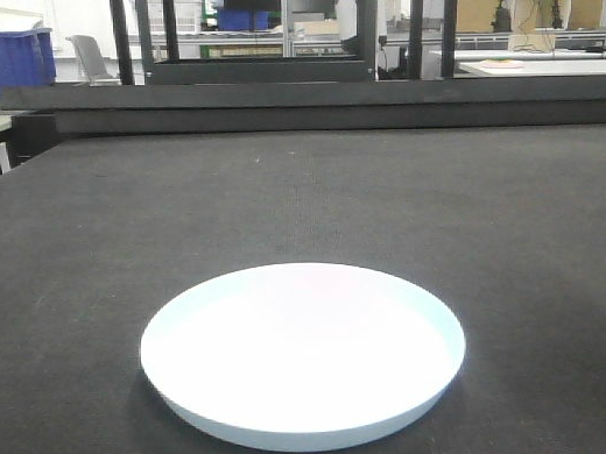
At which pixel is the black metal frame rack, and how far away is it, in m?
(175, 70), 1.755 m
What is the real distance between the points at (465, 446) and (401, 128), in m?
0.80
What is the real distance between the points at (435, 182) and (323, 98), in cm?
37.2
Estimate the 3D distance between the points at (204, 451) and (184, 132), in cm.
83.2
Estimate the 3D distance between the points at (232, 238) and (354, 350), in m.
0.23
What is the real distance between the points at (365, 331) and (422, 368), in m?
0.05
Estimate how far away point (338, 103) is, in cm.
98.8
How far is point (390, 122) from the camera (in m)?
1.01
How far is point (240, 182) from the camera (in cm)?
71.7
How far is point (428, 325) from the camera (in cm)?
36.2
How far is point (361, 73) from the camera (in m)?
1.73
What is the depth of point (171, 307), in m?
0.36
